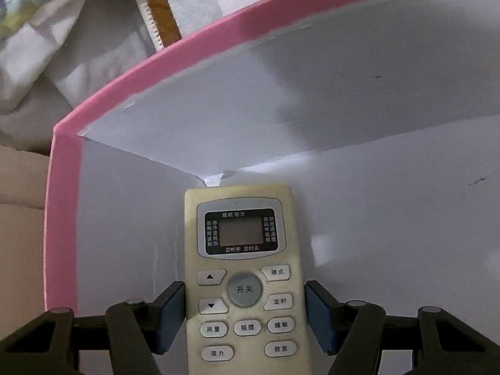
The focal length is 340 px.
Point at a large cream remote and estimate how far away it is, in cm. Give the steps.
Location: (247, 310)
Endpoints: (186, 287), (302, 282)
Span in the image = √((302 - 186)² + (287 - 282)²) = 116 px
Real span ≈ 4.4 cm
Depth = focal length · real span / span in the image = 340 · 4.4 / 116 = 12.9 cm
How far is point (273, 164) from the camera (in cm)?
18.3
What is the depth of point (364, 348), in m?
0.070
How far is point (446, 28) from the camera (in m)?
0.073
